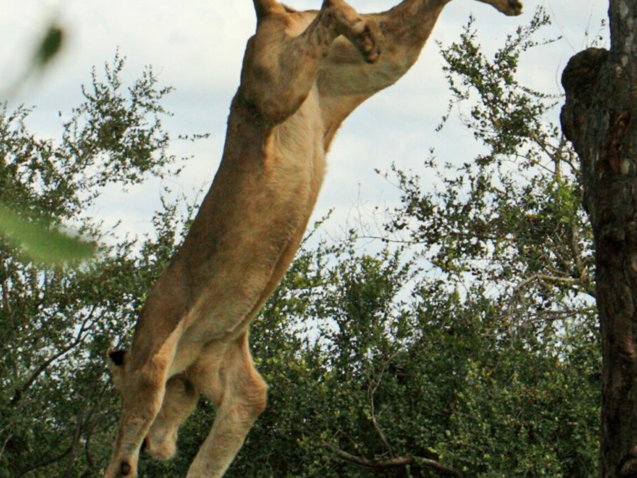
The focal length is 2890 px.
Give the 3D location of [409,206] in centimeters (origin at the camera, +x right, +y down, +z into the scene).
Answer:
(59, -21, 1875)

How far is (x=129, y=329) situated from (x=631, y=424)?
24.5 feet

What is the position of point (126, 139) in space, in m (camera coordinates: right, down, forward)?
(-1.01, -0.52, 15.25)

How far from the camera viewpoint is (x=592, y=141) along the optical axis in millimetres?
10672

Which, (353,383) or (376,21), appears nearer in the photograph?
(376,21)

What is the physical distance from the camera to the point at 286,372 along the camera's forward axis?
702 inches

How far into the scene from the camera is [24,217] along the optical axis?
1.71 metres

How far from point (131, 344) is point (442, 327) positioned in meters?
7.18

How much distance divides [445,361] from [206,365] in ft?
20.7

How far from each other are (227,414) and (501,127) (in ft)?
20.3

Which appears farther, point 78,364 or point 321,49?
point 78,364

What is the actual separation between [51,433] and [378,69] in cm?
915

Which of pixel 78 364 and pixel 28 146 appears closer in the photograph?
pixel 28 146

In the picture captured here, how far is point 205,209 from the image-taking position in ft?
34.3

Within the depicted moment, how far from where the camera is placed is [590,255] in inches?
699

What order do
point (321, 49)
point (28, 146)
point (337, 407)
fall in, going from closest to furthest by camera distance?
point (28, 146)
point (321, 49)
point (337, 407)

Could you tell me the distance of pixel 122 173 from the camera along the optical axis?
1514 cm

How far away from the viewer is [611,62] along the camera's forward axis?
35.0 feet

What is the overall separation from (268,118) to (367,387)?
7964mm

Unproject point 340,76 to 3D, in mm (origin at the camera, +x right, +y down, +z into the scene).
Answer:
(84, -613, 10913)

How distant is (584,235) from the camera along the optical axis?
17.9 meters

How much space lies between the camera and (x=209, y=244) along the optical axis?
34.2ft

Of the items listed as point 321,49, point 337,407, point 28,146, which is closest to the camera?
point 28,146
